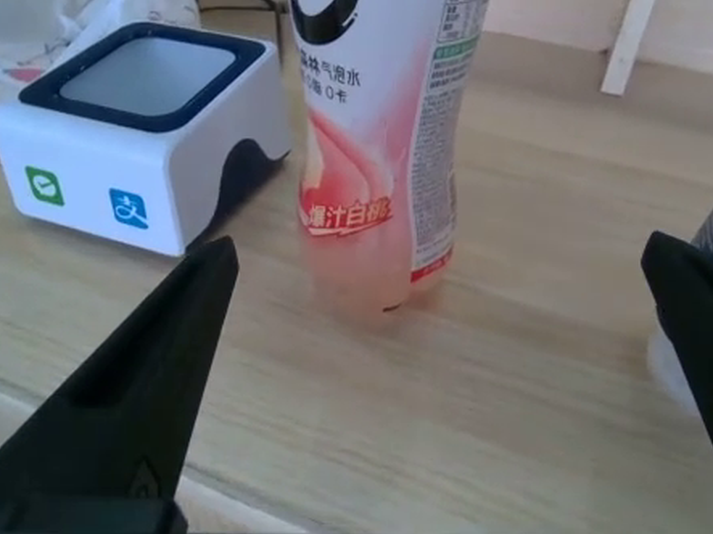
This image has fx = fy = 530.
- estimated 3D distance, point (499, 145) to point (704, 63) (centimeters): 24.1
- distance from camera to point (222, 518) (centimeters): 18.6
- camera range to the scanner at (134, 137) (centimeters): 22.7
